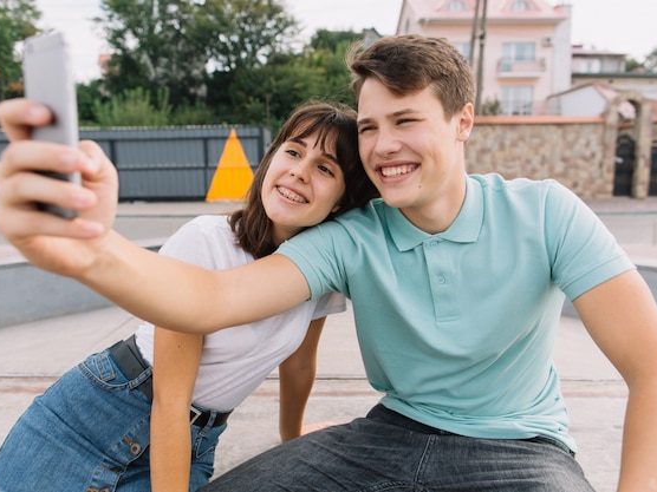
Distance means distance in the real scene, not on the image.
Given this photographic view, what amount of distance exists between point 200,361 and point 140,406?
0.83ft

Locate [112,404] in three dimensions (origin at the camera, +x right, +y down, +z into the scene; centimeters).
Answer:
(-66, 48, 170)

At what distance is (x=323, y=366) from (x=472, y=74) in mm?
2253

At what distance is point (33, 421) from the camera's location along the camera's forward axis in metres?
1.67

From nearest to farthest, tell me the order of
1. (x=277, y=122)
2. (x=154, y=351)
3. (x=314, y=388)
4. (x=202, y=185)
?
(x=154, y=351)
(x=314, y=388)
(x=202, y=185)
(x=277, y=122)

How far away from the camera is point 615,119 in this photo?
1717 centimetres

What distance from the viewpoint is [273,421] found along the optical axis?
2.88 metres

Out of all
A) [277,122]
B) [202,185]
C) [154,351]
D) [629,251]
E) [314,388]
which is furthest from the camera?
[277,122]

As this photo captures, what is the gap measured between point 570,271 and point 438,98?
646 mm

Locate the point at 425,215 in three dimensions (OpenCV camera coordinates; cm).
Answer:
(31, -10, 178)

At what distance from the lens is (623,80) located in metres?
37.6

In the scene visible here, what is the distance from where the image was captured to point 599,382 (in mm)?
3388

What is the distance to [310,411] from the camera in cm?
296

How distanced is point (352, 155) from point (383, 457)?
979 mm

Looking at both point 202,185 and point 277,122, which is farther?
point 277,122

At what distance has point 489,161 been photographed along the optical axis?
17070 millimetres

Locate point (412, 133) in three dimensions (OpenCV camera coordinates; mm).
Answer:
(254, -339, 1693)

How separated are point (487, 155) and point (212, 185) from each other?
8.28 meters

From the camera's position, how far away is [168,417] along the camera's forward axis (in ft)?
5.11

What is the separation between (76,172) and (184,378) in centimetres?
87

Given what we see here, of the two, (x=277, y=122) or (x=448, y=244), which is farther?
(x=277, y=122)

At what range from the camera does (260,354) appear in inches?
67.8
